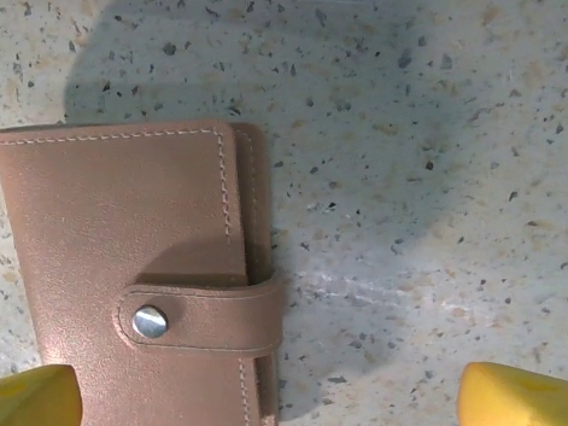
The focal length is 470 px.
Distance of pixel [274, 188] from the lens? (in millimeters) A rough figure will do.
135 millimetres
depth from camera for pixel [474, 38]
(in millimeters) A rough figure will do.
114 millimetres
how far away is pixel [502, 120] from the camera in this shot
(in millimeters) A rough figure will do.
118 millimetres
How far away from the viewer does pixel [539, 97] sit? (in millimeters) A rough figure will do.
115 millimetres
Has pixel [320, 134] got more than 60 millimetres of space between it and the camera?
Yes
Using depth, how far is pixel [539, 97] from pixel [527, 24]? (in millimeters) A rough figure will do.
17 millimetres
What distance is pixel [527, 24] from the camera at? (in millimeters) A rough figure will do.
111 millimetres
